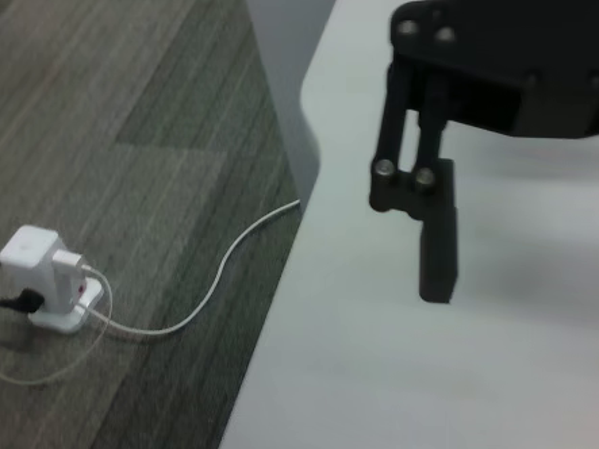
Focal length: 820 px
closer one (the spot at column 248, row 110, the spot at column 248, row 428)	the spot at column 248, row 428
closer one (the spot at column 181, row 80, the spot at column 464, row 102)	the spot at column 464, row 102
closer one (the spot at column 360, row 198, the spot at column 127, row 102)	the spot at column 360, row 198
the spot at column 226, row 252 camera depth	1.37 m
measured distance the spot at column 226, row 252 to the spot at column 248, row 110	0.36 m
